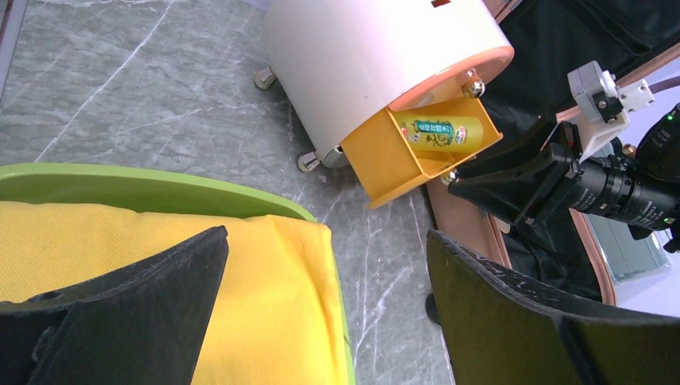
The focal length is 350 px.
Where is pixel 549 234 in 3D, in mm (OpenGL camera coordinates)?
(471, -89, -768)

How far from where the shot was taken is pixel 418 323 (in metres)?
0.482

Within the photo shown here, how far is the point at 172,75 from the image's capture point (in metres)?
0.387

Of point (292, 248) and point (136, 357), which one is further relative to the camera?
point (292, 248)

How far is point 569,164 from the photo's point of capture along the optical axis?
30.7 cm

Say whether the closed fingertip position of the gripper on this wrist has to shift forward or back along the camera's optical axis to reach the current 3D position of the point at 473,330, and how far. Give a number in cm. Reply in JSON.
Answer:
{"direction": "back", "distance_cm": 5.2}

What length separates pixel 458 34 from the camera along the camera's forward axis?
30.0 cm

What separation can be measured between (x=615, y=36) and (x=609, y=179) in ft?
1.324

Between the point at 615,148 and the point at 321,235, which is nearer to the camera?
the point at 321,235

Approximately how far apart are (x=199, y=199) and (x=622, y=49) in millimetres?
730

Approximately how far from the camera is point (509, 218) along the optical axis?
370 mm

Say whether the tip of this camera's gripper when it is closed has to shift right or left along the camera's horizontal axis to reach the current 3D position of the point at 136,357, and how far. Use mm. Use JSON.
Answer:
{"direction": "left", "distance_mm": 43}

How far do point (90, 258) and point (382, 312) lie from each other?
1.114ft

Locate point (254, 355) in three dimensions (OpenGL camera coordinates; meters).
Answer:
(-0.061, -0.117, -0.250)

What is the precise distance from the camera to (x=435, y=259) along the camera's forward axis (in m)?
0.135

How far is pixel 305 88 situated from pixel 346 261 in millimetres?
216

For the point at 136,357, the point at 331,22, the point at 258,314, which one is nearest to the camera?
the point at 136,357

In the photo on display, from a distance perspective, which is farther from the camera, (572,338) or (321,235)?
(321,235)

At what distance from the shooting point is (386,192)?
0.342m

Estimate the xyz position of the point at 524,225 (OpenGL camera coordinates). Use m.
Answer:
(0.399, -0.067, -0.743)

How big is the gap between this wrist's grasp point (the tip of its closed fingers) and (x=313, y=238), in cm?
15.7

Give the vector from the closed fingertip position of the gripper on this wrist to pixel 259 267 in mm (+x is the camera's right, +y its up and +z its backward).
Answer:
(-58, -41, -131)

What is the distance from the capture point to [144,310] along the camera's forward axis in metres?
0.086

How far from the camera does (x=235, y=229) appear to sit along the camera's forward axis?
279 millimetres

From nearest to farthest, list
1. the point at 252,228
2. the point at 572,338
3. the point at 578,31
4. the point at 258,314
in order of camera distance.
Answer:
the point at 572,338
the point at 258,314
the point at 252,228
the point at 578,31

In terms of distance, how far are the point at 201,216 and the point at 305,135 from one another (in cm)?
24.1

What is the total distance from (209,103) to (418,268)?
37.1 centimetres
